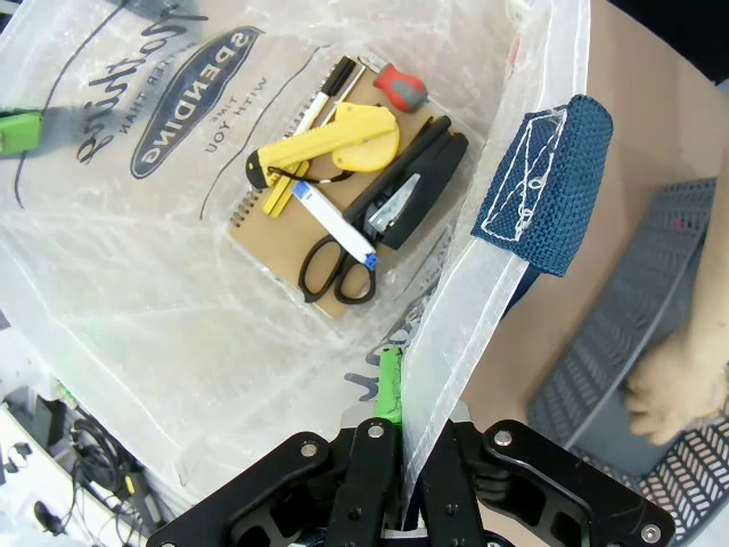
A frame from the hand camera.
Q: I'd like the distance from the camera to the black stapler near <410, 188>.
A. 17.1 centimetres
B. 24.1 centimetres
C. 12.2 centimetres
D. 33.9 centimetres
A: B.
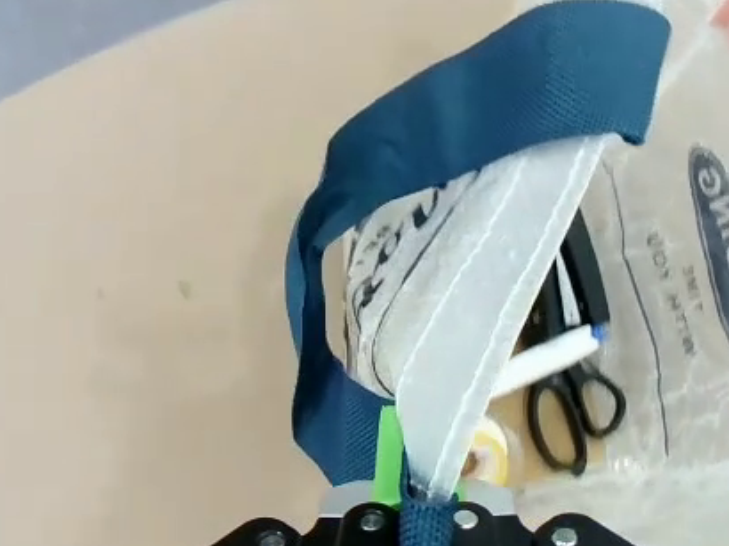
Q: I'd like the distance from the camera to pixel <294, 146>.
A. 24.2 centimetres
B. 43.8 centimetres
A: B.
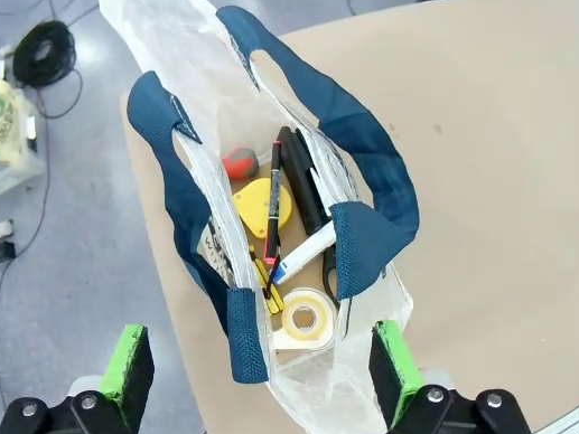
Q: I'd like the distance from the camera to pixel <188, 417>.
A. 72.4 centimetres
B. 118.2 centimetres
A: B.
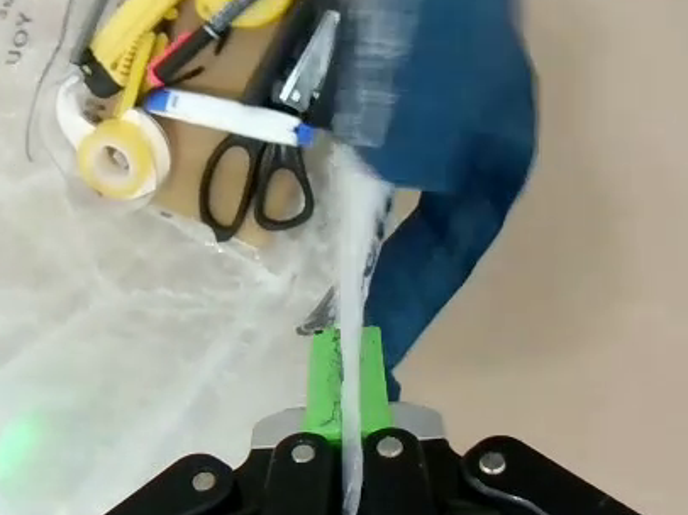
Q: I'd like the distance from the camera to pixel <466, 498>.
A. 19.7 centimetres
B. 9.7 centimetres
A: B.
